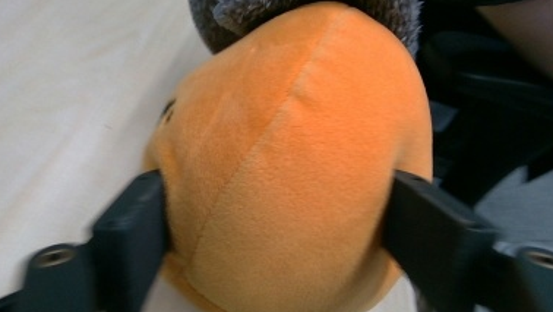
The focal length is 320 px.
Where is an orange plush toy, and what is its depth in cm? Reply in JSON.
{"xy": [288, 173], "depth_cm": 7.6}
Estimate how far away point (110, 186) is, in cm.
17.8
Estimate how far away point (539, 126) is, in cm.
36.1
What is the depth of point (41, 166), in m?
0.175
